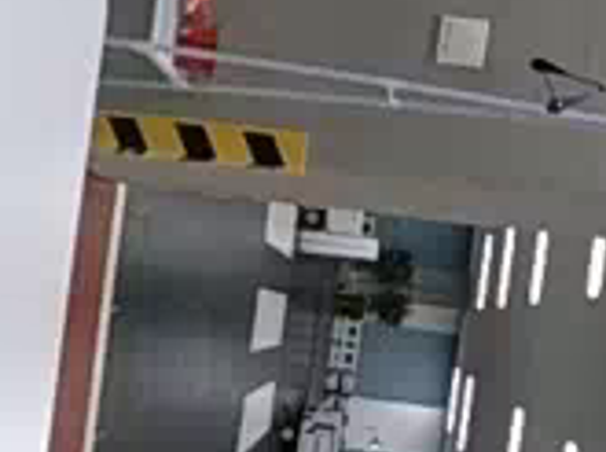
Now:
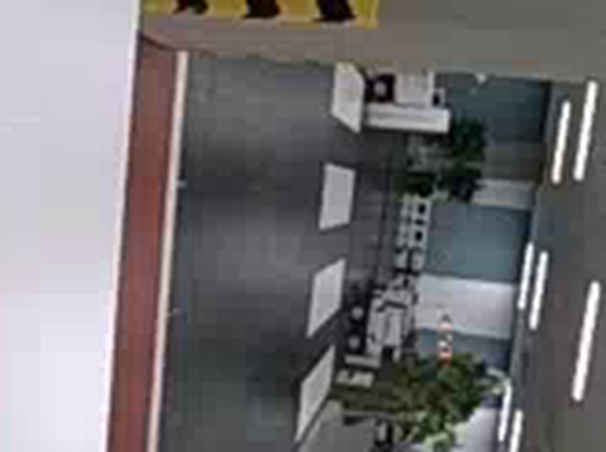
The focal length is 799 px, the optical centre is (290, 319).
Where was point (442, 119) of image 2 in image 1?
[372, 247]
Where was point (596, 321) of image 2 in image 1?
[520, 446]
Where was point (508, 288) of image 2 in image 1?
[436, 410]
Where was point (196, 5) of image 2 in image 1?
[136, 146]
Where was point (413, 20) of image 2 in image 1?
[339, 169]
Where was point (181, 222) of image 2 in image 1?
[114, 341]
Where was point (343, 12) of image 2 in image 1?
[274, 160]
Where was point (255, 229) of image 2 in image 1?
[187, 352]
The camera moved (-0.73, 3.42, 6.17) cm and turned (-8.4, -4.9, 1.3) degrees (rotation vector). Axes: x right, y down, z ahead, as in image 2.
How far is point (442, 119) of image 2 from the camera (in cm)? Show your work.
In image 1: (372, 247)
Lens distortion: small
With the camera's turn undone = (372, 247) rotated by (8.4, 4.9, -1.3) degrees = (442, 122)
Parallax in y = 122 − 119 = 3 px, too small to triangulate
Depth ≈ 900.6 cm
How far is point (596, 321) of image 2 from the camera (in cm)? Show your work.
In image 1: (520, 446)
Lens distortion: small
With the camera's turn undone = (520, 446) rotated by (8.4, 4.9, -1.3) degrees = (594, 324)
Parallax in y = 324 − 321 = 3 px, too small to triangulate
Depth ≈ 826.0 cm
